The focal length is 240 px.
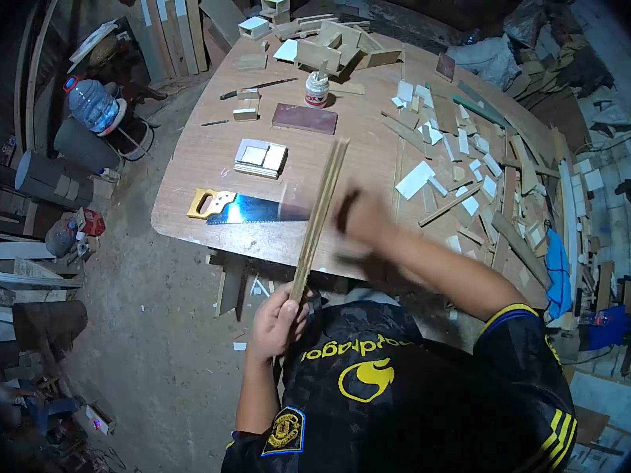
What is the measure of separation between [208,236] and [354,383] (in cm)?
60.0

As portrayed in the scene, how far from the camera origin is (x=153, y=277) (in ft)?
4.541

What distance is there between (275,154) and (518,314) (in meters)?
0.723

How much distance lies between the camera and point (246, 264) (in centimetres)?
140.2

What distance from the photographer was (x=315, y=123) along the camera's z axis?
763mm

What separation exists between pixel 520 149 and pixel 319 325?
1.119 m

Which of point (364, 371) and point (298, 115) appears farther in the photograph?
point (298, 115)

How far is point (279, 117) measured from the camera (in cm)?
76.3

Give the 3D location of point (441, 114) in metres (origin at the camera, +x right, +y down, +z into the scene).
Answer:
(0.519, -0.515, 0.820)

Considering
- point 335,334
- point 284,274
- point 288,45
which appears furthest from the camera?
point 284,274

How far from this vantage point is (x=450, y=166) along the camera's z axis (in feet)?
2.603

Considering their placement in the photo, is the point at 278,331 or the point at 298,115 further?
the point at 298,115

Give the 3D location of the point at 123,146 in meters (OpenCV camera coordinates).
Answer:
(-1.543, -0.740, 1.393)

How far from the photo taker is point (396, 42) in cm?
91.3

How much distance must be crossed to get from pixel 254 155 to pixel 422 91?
74.8 cm

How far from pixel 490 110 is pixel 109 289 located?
2.726 m

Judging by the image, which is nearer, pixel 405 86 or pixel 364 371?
pixel 364 371

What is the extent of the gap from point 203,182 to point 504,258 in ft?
3.786

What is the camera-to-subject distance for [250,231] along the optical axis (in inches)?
27.90

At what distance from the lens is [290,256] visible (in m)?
0.709

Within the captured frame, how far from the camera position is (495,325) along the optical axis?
0.252 m

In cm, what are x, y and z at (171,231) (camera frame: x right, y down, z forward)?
(-47.0, -2.0, 69.4)

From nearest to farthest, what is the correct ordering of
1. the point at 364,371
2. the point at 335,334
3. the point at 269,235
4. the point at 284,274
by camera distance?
1. the point at 364,371
2. the point at 335,334
3. the point at 269,235
4. the point at 284,274
